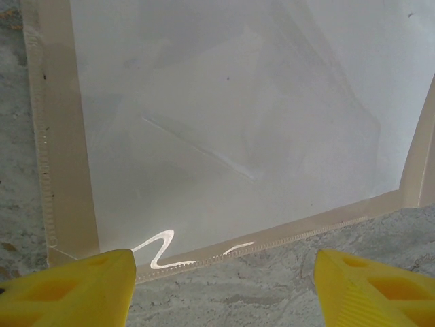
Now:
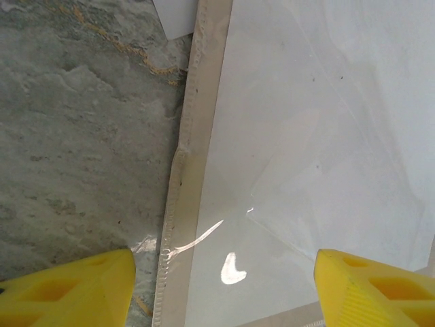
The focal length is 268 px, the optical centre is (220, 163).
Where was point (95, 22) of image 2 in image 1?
out of view
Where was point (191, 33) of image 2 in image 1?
out of view
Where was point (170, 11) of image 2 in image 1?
out of view
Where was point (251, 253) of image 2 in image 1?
[171, 201]
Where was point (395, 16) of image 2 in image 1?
out of view
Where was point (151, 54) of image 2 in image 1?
out of view
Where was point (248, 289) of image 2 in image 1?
[179, 238]
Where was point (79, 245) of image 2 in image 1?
out of view
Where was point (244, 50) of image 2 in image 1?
out of view
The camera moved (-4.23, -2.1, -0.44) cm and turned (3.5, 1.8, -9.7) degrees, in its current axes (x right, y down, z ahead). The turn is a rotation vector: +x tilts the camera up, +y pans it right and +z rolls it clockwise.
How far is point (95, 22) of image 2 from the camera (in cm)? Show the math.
Match in image 1: out of view, so can't triangulate
Depth ≈ 7.3 cm
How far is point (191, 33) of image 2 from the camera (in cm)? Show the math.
Match in image 1: out of view, so can't triangulate
Depth ≈ 8.6 cm
